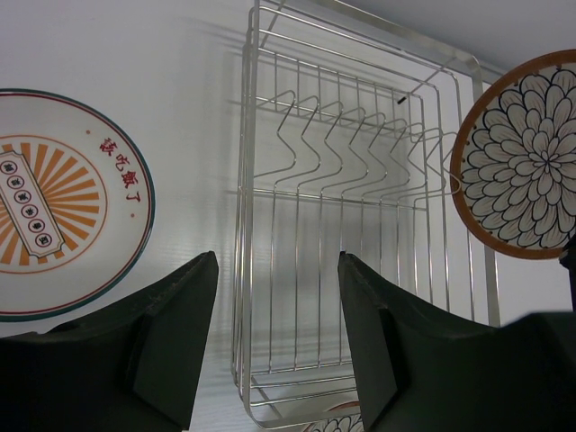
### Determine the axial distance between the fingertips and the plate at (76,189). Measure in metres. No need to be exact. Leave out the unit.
0.15

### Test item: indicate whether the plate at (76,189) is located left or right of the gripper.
left

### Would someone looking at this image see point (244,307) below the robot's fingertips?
yes

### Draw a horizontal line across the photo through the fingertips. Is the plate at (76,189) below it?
no

